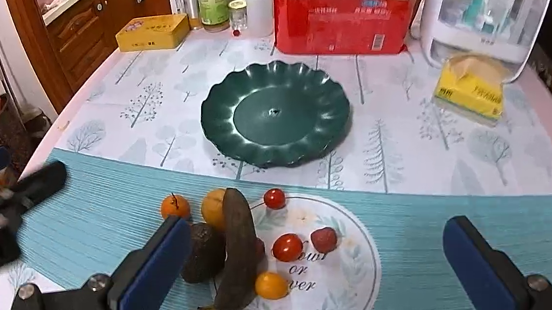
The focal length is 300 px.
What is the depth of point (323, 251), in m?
0.329
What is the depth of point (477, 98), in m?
0.486
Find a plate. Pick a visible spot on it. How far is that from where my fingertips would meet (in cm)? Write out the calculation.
Where the fingertips would meet: pixel (320, 212), depth: about 12.9 cm
Plate: pixel (238, 130), depth: about 46.6 cm
Ahead = object depth - fingertip depth = 46.6 - 12.9 = 33.7 cm
Right of the fingertips: about -12.8 cm
Down from the fingertips: about -3.5 cm
Total distance = sqrt(ahead^2 + right^2 + down^2) = sqrt(33.7^2 + (-12.8)^2 + (-3.5)^2) = 36.2 cm
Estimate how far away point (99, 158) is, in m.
0.412
